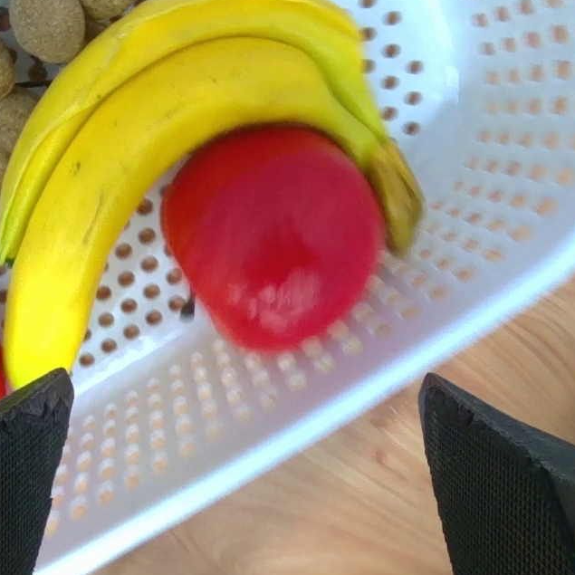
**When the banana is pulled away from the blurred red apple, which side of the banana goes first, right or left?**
Left

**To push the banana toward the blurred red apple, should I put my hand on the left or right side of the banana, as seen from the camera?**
Left

